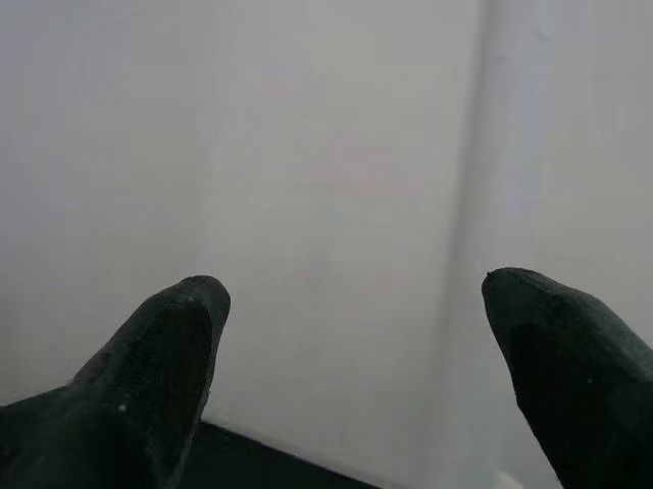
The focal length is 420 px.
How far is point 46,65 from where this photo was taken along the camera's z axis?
813mm

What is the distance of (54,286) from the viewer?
821 millimetres

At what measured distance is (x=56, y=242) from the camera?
816 millimetres

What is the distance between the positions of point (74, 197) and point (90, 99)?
19.3 cm

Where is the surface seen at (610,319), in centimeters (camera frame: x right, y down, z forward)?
(4.7, 1.3, 6.9)

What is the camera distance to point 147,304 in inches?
3.12

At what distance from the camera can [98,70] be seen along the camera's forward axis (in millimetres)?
800

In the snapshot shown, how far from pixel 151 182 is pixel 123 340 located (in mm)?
791

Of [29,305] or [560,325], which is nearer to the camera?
[560,325]

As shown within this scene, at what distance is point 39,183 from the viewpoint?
81.7 centimetres

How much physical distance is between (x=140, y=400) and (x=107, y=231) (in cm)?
84.2

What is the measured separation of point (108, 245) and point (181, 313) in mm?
827

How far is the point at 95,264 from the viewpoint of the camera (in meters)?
0.81

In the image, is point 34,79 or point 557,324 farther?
point 34,79

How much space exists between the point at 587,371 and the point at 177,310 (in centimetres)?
7.0

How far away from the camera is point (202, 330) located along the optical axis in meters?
0.08

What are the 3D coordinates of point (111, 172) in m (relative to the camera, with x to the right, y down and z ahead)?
(-0.420, -0.138, 0.797)

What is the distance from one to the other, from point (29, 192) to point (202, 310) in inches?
37.00

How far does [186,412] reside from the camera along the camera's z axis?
76 millimetres

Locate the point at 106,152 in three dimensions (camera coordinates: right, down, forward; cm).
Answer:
(-43.0, -17.8, 79.9)

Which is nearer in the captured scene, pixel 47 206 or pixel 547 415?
pixel 547 415
